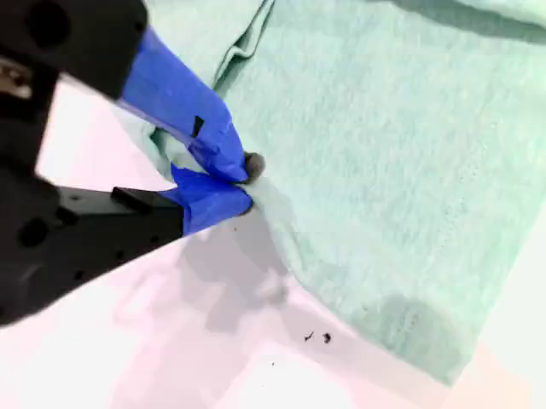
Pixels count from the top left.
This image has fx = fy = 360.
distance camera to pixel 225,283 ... 0.168 meters.
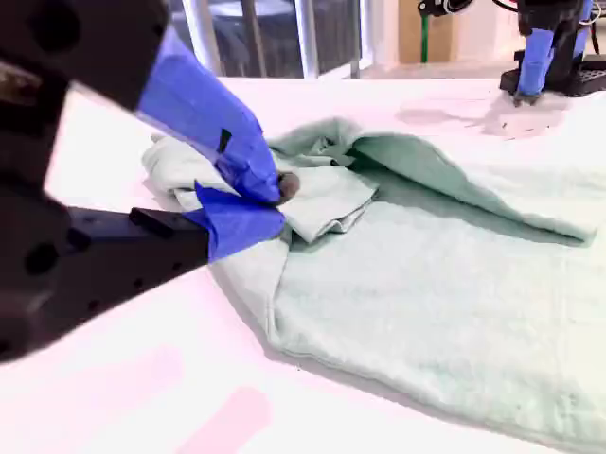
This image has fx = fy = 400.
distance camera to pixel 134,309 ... 0.197 meters.
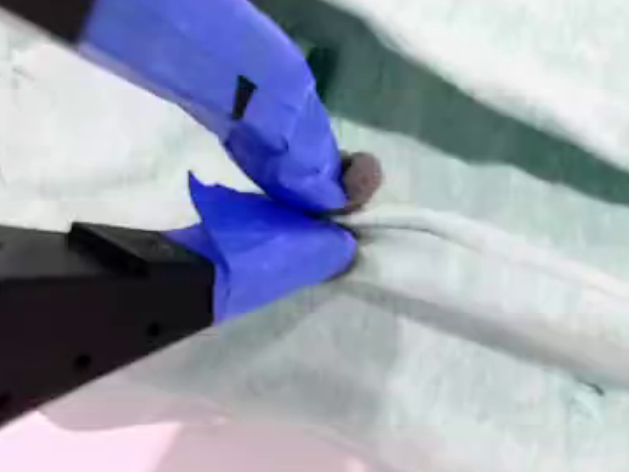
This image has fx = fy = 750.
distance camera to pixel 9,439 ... 0.234 meters.
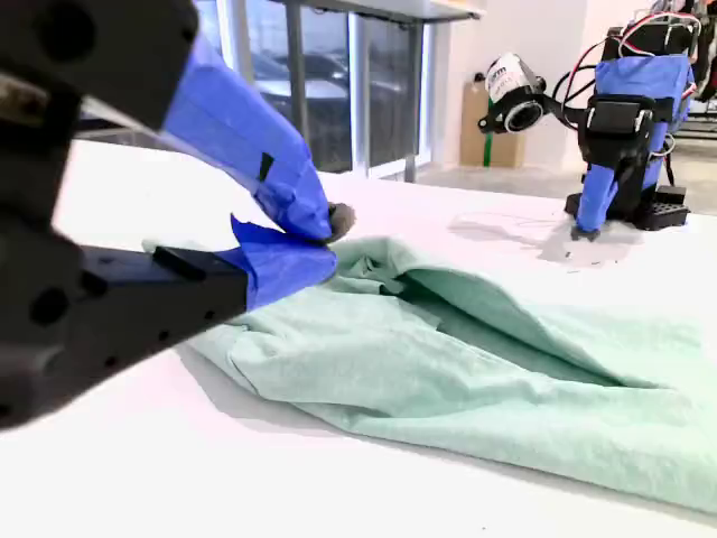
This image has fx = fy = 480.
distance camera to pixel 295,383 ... 0.190 meters.
